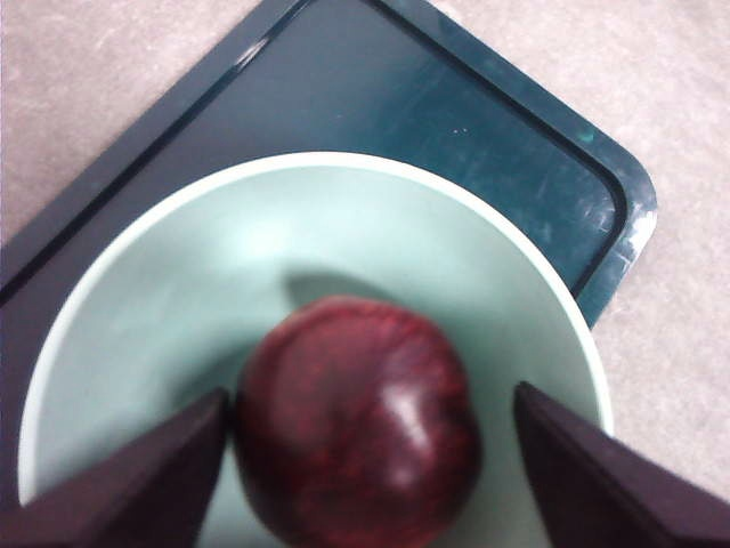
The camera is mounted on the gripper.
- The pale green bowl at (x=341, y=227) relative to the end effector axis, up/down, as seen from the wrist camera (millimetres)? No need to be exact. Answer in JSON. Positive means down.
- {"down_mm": -33}
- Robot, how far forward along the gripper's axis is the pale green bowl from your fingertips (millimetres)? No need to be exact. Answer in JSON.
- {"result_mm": 35}
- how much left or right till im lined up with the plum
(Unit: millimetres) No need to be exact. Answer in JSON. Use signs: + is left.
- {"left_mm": 4}
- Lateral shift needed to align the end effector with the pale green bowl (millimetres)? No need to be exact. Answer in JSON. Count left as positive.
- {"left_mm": 10}
